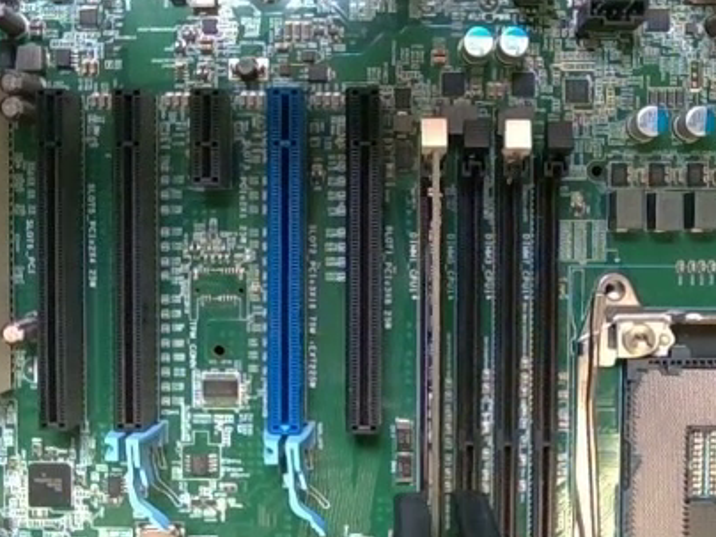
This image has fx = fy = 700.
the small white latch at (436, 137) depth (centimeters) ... 17.0
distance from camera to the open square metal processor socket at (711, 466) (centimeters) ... 18.6
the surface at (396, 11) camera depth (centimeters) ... 18.8
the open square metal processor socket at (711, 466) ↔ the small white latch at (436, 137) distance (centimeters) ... 11.7
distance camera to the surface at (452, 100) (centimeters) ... 18.8
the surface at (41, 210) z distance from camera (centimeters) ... 18.8
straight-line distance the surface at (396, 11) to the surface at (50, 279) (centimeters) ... 11.8
